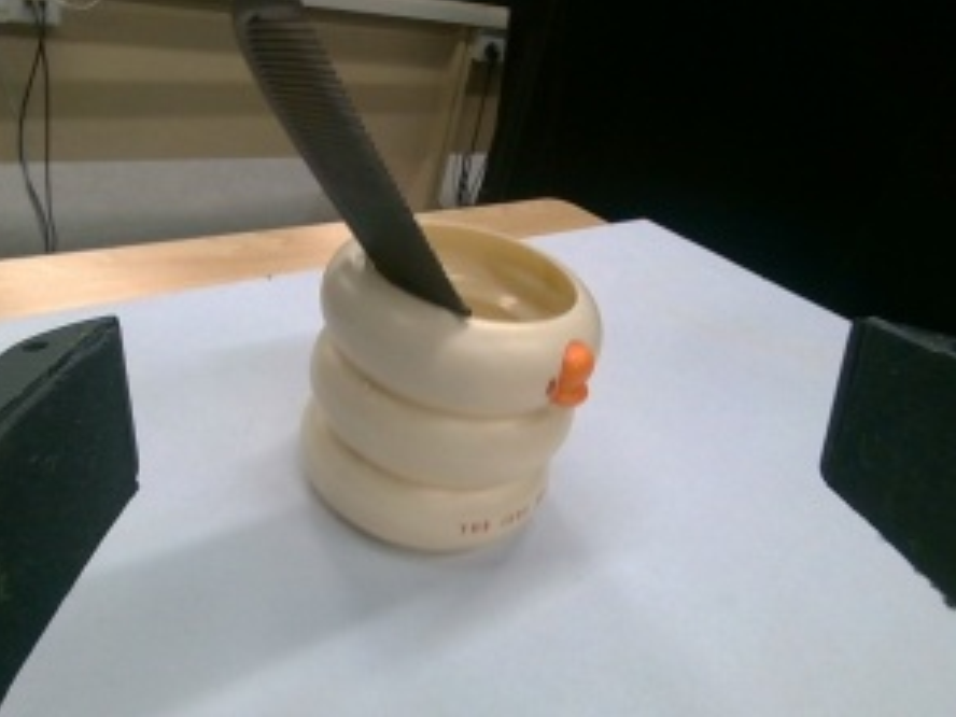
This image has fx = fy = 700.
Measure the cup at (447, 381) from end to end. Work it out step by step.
True span ≈ 12.8 cm
Opposite edges: (414, 548), (477, 231)
Apparent span = √((477 − 414)² + (548 − 231)²) = 323 px
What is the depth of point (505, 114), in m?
1.548
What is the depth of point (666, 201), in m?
1.357
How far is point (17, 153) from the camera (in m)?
1.388
